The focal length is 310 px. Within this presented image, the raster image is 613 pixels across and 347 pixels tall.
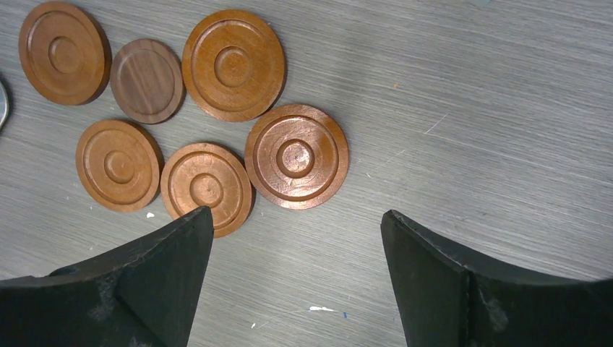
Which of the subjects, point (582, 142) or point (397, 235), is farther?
point (582, 142)

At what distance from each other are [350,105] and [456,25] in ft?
0.387

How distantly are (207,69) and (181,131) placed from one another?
0.250ft

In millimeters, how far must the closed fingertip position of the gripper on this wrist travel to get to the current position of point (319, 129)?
178

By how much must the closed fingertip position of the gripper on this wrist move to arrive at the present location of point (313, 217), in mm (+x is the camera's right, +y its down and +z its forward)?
(15, 26, 194)

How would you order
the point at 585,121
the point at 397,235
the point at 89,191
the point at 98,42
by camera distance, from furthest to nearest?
1. the point at 89,191
2. the point at 98,42
3. the point at 585,121
4. the point at 397,235

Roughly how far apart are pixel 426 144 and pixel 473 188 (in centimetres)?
6.4

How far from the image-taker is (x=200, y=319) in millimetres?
396

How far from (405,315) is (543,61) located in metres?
0.284

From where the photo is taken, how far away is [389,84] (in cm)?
30.2

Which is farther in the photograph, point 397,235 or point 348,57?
point 348,57

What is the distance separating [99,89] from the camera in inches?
13.74

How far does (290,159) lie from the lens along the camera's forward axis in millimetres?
329

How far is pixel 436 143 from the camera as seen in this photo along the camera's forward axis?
0.306 metres

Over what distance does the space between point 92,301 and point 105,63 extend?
356 mm

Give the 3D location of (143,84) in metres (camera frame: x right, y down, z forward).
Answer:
(-0.174, -0.102, 0.339)

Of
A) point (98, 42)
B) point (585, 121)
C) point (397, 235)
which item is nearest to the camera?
point (397, 235)

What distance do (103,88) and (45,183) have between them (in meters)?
0.155

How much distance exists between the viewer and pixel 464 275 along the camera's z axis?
7.4 cm

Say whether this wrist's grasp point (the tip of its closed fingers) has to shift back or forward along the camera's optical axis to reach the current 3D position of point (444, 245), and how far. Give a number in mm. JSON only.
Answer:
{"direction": "back", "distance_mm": 53}

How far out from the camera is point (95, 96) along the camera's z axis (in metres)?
0.353

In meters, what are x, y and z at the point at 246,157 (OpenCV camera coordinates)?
(-0.060, -0.021, 0.331)

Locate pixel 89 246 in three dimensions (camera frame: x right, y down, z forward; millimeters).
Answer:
(-277, 91, 404)

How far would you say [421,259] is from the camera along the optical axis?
0.328 ft

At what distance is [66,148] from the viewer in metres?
0.379

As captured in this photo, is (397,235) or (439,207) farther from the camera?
(439,207)

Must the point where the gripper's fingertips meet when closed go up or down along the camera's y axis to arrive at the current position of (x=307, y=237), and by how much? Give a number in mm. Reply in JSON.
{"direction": "down", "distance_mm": 49}
